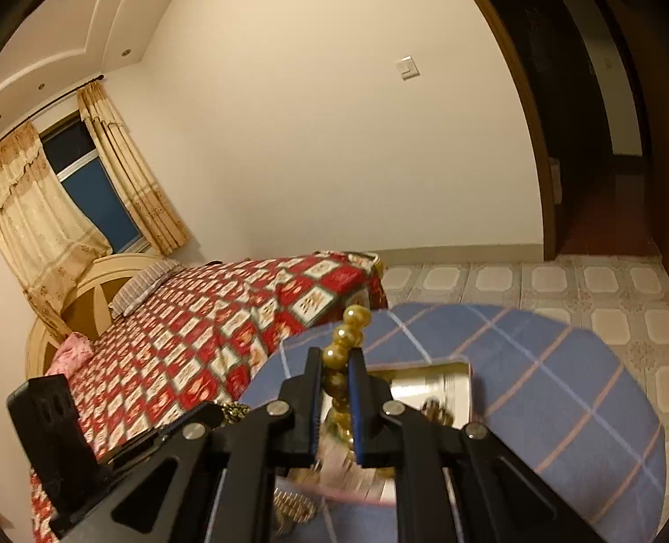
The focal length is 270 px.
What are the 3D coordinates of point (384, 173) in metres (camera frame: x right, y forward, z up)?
(0.256, 1.325, 0.509)

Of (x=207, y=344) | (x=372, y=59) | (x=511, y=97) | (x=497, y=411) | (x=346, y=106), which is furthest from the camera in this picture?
(x=346, y=106)

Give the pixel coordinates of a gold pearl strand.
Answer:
(345, 339)

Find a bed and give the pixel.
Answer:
(232,321)

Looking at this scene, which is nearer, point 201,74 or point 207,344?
point 207,344

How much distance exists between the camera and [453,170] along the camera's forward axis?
3.693ft

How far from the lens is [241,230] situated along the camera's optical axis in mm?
2257

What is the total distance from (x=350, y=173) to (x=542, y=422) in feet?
4.701

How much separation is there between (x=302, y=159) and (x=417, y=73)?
0.836 m

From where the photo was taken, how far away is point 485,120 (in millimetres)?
894

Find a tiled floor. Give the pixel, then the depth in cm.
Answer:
[560, 282], 94.2 cm

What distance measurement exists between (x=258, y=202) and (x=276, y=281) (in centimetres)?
142.0

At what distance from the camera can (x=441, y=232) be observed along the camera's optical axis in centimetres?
136.5

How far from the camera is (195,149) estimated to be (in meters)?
1.913

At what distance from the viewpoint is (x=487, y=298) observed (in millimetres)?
1112

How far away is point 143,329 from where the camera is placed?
1002 mm

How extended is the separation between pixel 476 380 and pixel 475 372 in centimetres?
1.1

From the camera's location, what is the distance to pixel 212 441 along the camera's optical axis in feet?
0.202

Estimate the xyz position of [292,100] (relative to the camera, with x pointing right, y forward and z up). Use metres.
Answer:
(-0.230, 1.293, 0.965)

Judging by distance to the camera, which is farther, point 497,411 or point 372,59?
point 372,59
